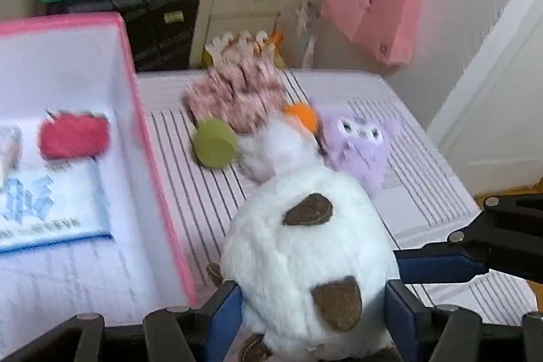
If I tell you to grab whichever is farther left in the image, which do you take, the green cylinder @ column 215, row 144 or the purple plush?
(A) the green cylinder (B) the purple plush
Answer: (A)
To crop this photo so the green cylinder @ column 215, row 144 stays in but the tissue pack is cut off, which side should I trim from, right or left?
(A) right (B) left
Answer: (B)
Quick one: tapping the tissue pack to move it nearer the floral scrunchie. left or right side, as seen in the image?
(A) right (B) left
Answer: (B)
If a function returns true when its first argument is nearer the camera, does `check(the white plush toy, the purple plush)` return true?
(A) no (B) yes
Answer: (B)
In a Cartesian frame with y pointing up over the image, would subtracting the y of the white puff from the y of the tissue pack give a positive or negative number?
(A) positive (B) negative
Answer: (B)
